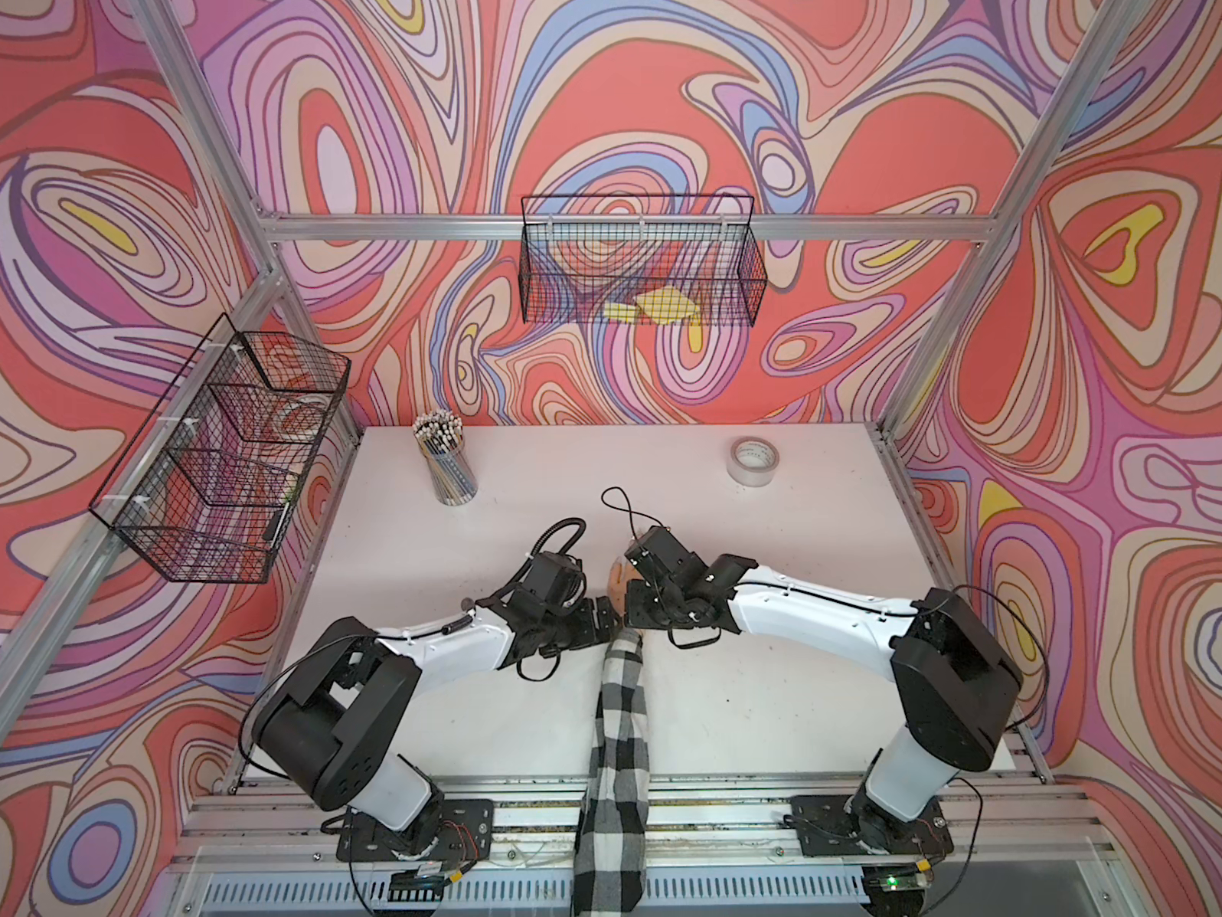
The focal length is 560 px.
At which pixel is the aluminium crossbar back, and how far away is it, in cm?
(272, 227), 89.5 cm
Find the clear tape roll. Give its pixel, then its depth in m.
(753, 461), 1.162 m
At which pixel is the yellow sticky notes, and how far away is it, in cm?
(668, 306), 93.1 cm
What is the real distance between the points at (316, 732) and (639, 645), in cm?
52.2
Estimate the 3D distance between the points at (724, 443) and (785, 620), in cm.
67.1
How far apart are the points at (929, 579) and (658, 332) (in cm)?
67.2
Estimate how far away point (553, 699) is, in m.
0.866
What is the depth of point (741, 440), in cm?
115.3
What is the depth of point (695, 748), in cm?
83.0
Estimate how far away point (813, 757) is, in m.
0.839
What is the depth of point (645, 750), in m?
0.793
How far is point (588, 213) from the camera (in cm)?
92.5
